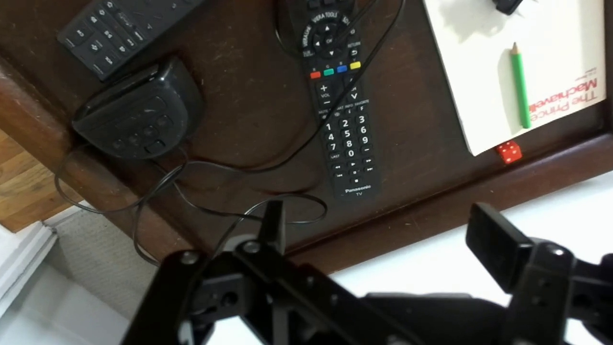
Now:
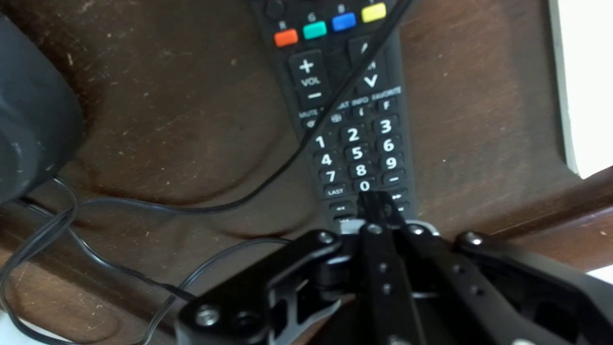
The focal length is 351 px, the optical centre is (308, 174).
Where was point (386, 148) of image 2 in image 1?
[362, 131]
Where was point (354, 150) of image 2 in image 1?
[346, 132]
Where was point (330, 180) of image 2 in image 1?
[332, 149]
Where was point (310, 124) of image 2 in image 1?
[324, 117]
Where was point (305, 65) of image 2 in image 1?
[323, 87]
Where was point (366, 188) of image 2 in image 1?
[351, 154]
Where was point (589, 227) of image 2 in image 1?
[485, 188]
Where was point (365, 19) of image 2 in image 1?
[351, 68]
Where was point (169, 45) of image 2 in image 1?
[253, 76]
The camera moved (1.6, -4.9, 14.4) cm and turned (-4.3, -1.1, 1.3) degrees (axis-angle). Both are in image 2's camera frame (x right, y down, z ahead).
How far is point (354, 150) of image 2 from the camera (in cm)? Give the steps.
In image 1: (346, 132)
Lens distortion: small
With the camera's turn undone = (346, 132) rotated by (4.3, 1.1, -1.3) degrees = (352, 104)
Disparity in y = 104 - 150 = -46 px
Pixels from centre = 104 - 174 = -70 px
Depth = (focal length * move down - pixels from centre * move ahead) / disparity = (351 * (-4.9) - (-70) * 14.4) / (-46) = (-1719.9 - (-1008)) / (-46) = -711.9 / (-46) = 15.5 cm
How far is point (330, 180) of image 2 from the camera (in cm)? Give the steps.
In image 1: (332, 149)
Lens distortion: small
With the camera's turn undone = (332, 149) rotated by (4.3, 1.1, -1.3) degrees = (338, 122)
Disparity in y = 122 - 180 = -58 px
Pixels from centre = 122 - 174 = -52 px
Depth = (focal length * move down - pixels from centre * move ahead) / disparity = (351 * (-4.9) - (-52) * 14.4) / (-58) = (-1719.9 - (-748.8)) / (-58) = -971.1 / (-58) = 16.7 cm
